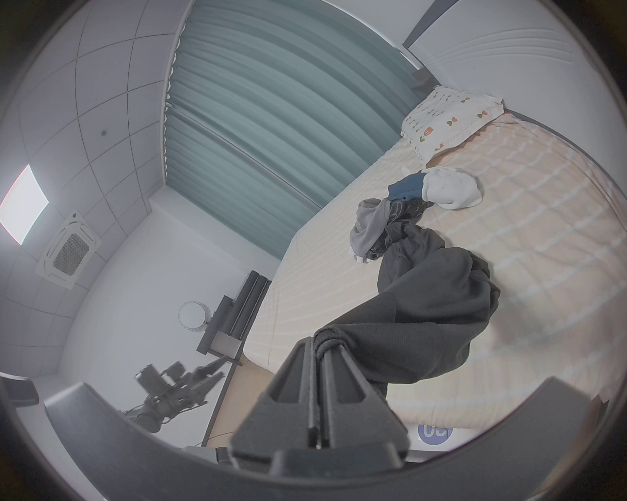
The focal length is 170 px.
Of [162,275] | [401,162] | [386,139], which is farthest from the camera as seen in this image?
[162,275]

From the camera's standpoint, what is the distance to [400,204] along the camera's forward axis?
50.4cm

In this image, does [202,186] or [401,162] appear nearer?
[401,162]

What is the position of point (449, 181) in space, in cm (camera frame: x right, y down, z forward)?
(36.3, -18.4, 35.4)

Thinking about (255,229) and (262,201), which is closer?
(262,201)

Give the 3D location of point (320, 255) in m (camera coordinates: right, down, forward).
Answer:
(0.044, 0.034, 1.039)

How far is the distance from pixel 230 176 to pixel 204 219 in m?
1.203

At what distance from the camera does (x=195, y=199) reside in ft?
8.621

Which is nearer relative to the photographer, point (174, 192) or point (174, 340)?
point (174, 340)

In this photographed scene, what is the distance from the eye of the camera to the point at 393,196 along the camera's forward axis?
0.553 meters

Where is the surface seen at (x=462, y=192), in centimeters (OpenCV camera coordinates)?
(38.5, -14.9, 33.5)

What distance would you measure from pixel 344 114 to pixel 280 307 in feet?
5.418

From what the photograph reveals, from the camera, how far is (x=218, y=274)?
2896 mm

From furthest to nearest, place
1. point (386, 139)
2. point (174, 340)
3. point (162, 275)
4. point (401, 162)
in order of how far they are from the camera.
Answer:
1. point (162, 275)
2. point (174, 340)
3. point (386, 139)
4. point (401, 162)

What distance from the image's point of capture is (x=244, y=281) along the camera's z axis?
311.5 centimetres

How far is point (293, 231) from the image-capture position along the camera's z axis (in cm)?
259.8

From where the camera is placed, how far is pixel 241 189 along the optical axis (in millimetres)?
2198

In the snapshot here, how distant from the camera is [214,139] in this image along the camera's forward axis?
166.5 centimetres

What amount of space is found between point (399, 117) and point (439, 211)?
4.091 ft

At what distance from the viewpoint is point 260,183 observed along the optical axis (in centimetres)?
204.9

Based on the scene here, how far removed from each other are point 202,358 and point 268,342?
2.434 m

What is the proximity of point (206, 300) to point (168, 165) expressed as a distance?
245.5 centimetres

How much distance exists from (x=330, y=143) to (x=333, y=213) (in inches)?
29.59
